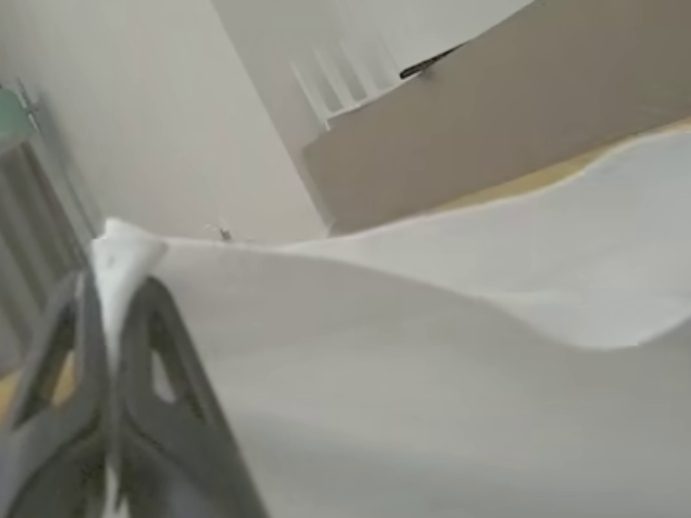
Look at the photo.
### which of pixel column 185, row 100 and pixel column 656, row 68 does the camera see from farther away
pixel column 185, row 100

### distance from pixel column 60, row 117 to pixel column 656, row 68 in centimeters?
228

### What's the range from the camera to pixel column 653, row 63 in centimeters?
112

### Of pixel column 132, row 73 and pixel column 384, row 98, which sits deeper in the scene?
pixel column 132, row 73

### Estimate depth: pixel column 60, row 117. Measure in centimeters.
289

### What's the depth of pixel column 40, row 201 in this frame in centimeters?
335

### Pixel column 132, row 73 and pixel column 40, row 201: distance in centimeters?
135

